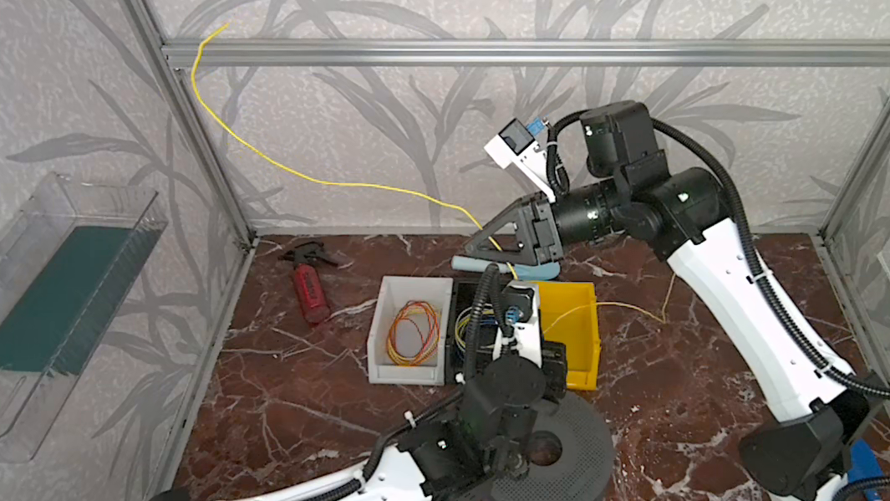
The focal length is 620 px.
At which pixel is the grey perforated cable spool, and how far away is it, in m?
(580, 477), 0.847 m
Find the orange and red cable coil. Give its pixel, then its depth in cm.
(412, 337), 101.3 cm
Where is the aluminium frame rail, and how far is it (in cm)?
(888, 55), 97.2 cm
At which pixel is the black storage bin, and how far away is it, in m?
(463, 293), 1.043 m
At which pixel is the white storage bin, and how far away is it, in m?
(410, 329), 1.015 m
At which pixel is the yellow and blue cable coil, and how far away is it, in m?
(489, 324), 1.081 m
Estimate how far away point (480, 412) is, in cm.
54.0
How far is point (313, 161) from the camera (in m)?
1.150
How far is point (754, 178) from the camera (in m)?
1.198
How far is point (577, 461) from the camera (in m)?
0.861
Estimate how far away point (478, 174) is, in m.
1.182
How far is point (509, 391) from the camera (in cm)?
54.9
